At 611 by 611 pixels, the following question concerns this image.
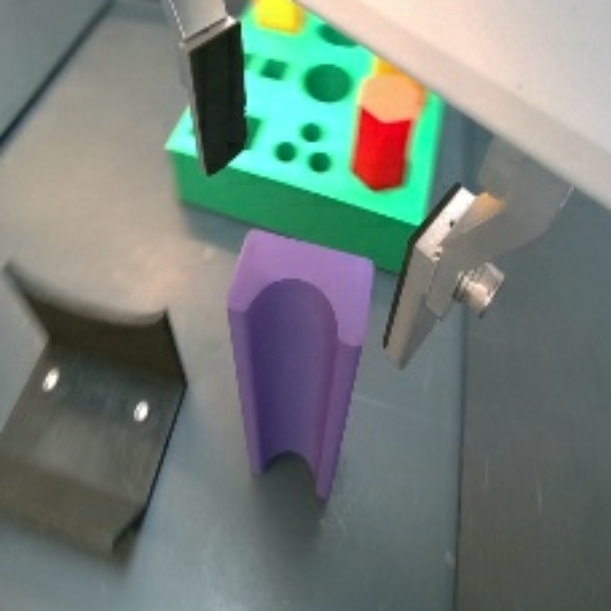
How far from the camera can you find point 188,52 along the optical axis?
12.9 cm

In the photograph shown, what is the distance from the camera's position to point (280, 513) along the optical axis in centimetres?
28.4

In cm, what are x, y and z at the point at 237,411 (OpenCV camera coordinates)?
(-5.2, 6.0, 31.6)

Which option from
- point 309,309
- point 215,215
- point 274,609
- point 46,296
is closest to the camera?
point 309,309

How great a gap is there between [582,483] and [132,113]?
48.7 cm

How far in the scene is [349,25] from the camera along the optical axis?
86mm

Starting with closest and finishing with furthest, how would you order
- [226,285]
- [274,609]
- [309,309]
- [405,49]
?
1. [405,49]
2. [309,309]
3. [274,609]
4. [226,285]

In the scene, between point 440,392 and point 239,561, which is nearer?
point 239,561

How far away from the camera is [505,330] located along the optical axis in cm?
32.0

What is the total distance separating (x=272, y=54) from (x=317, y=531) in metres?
0.356

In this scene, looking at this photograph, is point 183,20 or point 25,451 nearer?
point 183,20

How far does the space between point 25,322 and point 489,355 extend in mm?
377

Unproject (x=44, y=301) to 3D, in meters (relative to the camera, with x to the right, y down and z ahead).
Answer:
(-0.184, -0.002, 0.283)

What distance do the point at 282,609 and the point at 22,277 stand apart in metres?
0.242

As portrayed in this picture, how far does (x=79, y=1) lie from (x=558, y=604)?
0.685m

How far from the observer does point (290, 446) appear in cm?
29.5

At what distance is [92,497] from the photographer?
0.875ft

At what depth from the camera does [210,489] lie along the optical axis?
289mm

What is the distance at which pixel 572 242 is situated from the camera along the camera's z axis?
31.1 centimetres

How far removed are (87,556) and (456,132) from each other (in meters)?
0.462

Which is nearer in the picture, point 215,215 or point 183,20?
point 183,20

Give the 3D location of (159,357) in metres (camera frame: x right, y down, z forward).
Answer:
(-0.105, 0.028, 0.296)

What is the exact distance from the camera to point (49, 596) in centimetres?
25.3
